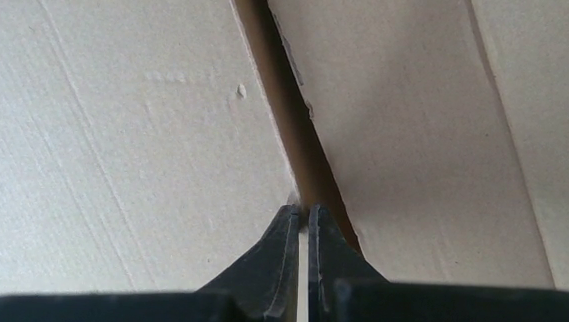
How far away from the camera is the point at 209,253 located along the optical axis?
178 millimetres

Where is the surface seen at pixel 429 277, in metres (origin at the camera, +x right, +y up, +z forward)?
(0.056, -0.045, 0.164)

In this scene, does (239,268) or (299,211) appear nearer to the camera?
(239,268)

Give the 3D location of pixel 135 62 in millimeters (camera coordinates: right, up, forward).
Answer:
(-56, 37, 163)

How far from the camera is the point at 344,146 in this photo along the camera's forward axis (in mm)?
153

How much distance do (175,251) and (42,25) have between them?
109 mm

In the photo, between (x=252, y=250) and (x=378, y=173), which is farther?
(x=378, y=173)

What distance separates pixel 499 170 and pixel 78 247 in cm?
19.1

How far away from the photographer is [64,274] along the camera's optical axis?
0.223 meters

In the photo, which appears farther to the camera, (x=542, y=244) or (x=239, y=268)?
(x=542, y=244)

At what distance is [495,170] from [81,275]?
197 mm

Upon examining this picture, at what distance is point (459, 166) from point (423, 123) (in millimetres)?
20

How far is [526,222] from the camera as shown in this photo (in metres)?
0.140

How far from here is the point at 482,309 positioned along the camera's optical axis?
0.032 metres

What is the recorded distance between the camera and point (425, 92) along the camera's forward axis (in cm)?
14.0

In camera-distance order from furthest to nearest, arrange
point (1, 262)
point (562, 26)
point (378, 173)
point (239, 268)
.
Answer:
point (1, 262) > point (378, 173) > point (562, 26) > point (239, 268)

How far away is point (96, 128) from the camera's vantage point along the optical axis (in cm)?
18.3

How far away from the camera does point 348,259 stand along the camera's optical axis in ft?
0.303

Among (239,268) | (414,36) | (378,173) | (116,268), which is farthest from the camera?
(116,268)

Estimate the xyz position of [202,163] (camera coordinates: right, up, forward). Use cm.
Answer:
(-3.1, -0.1, 16.6)

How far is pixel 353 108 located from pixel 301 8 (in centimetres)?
3.8

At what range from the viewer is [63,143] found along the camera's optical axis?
195mm

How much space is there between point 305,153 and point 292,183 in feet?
0.039
